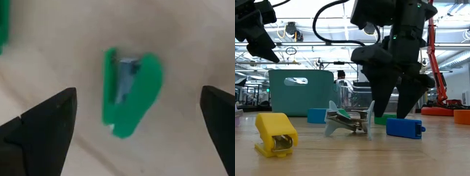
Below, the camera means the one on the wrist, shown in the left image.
Prompt: Tell me how far the end effector's fingertips are from the green staple remover at pixel (132, 92). Use millimetres. A rough figure will do.
Response: About 3 millimetres

